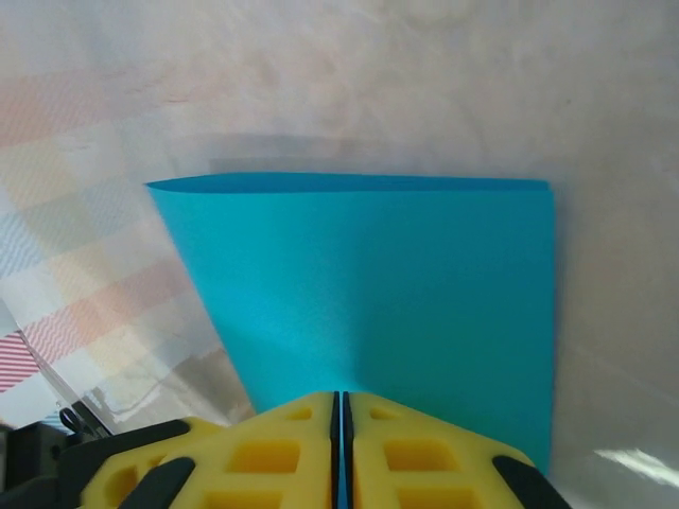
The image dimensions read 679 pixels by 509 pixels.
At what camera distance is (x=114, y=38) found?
0.10 metres

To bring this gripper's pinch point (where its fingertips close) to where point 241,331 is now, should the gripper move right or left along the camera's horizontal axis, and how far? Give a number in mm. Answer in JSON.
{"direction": "left", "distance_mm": 29}

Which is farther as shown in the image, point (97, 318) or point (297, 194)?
point (97, 318)

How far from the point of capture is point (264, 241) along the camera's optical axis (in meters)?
0.09

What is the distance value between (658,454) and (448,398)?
3.3 cm

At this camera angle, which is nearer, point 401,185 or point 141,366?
point 401,185

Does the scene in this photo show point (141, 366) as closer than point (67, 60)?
No

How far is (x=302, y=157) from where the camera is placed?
0.08m

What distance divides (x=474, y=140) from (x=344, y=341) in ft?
0.18

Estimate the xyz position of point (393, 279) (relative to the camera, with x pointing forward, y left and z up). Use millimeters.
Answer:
(77, -11, -4)

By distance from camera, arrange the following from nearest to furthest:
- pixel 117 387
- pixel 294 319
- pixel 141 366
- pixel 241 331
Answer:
1. pixel 294 319
2. pixel 241 331
3. pixel 141 366
4. pixel 117 387

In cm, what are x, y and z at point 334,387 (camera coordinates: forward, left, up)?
(10.7, 0.0, -3.4)

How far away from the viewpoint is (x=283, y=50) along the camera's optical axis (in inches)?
2.85

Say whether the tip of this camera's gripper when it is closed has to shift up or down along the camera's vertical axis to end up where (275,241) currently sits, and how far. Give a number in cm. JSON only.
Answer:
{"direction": "up", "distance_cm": 3.8}

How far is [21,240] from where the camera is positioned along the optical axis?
0.30 m

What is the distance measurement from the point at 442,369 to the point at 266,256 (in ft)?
0.15

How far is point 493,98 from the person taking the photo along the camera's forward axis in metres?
0.05

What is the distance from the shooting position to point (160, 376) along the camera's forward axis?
0.728 feet

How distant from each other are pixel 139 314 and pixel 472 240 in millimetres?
176

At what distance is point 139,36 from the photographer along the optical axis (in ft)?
0.32

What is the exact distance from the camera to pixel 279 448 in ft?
0.23

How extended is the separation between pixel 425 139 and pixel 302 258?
0.04 meters

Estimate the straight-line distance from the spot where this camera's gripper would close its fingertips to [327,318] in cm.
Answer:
2.1

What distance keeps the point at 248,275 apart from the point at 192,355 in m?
0.09

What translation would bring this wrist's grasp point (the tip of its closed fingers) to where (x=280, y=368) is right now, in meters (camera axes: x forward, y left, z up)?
(0.028, 0.017, 0.002)

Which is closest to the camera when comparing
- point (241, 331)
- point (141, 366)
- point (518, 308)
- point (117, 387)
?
point (518, 308)

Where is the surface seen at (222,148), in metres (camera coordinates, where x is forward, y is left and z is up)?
(0.096, 0.026, 0.025)
